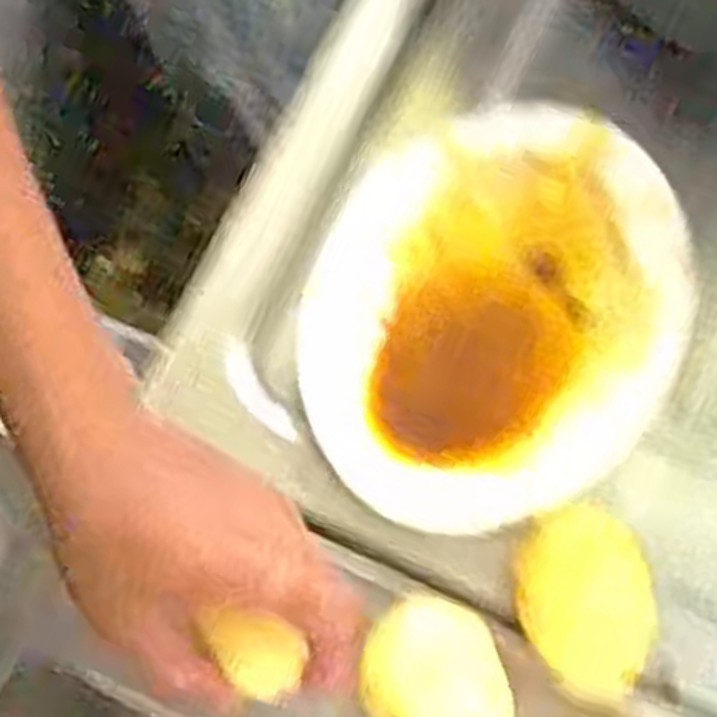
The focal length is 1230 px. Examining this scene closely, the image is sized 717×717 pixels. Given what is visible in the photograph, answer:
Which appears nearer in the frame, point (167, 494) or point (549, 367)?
point (167, 494)

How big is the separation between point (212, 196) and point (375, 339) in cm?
62.5

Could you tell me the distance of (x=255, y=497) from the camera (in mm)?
486

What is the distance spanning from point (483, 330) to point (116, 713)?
24.00 inches

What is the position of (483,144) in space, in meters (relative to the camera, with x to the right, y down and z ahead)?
(0.065, -0.111, 0.641)

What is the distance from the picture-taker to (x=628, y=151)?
620mm

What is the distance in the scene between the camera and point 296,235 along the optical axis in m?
0.658

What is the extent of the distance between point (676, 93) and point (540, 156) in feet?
0.454

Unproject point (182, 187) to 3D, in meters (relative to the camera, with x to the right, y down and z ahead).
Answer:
(-0.169, -0.164, 1.194)

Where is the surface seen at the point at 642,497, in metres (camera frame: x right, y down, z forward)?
(0.139, 0.068, 0.600)

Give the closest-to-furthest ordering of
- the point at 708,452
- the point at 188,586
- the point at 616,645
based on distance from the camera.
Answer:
the point at 188,586 < the point at 616,645 < the point at 708,452

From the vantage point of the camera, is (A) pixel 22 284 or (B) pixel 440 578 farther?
(B) pixel 440 578

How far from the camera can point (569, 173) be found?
2.058ft

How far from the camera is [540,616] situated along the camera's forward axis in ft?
1.845

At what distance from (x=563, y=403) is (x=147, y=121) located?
0.664 metres

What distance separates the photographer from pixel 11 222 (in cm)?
47.7

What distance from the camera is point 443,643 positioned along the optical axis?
0.539 m

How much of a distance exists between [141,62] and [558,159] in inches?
23.44

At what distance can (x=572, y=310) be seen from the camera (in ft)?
2.038

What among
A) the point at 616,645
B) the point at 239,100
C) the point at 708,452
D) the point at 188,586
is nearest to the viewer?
the point at 188,586

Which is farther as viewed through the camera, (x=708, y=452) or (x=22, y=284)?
(x=708, y=452)

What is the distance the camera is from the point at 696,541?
592mm
